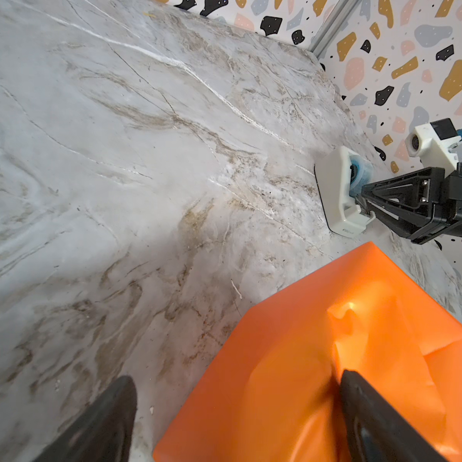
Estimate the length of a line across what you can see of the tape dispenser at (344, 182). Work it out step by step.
True span ≈ 12.1 cm
Opposite edges: (342, 146), (347, 236)
Span in the image = √((347 − 342)² + (236 − 146)²) = 90 px
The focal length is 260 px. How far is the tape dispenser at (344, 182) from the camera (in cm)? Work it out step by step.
Distance from the camera = focal length × true span / span in the image = 260 × 12.1 / 90 = 35.0 cm
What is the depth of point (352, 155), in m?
0.37
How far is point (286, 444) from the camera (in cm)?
7.9
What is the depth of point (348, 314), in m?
0.11
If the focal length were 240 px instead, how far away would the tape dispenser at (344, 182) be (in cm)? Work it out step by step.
Distance from the camera = focal length × true span / span in the image = 240 × 12.1 / 90 = 32.3 cm
